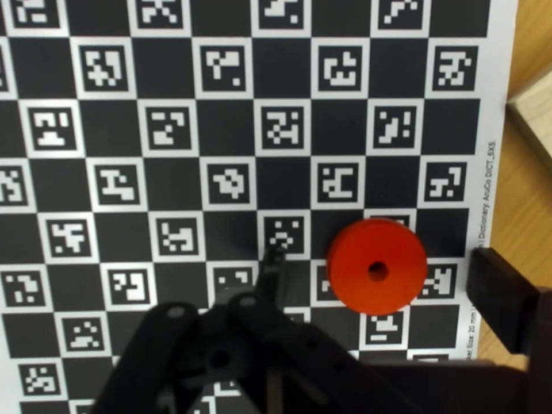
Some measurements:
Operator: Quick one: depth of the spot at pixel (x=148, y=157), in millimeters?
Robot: approx. 154 millimeters
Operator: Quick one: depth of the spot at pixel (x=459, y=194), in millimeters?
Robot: approx. 154 millimeters
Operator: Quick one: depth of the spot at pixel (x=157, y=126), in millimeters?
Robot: approx. 151 millimeters
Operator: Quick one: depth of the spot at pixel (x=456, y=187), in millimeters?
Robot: approx. 153 millimeters
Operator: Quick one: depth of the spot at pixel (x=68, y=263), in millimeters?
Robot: approx. 165 millimeters
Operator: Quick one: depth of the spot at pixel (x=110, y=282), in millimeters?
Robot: approx. 166 millimeters
